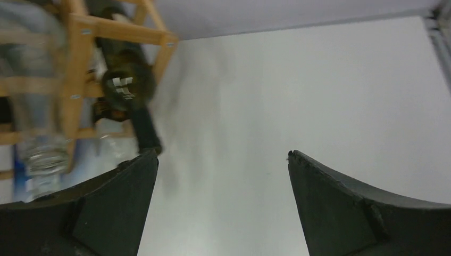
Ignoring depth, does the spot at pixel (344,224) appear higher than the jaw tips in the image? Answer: no
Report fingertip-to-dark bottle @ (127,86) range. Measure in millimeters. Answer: around 202 mm
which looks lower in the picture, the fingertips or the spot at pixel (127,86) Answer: the fingertips
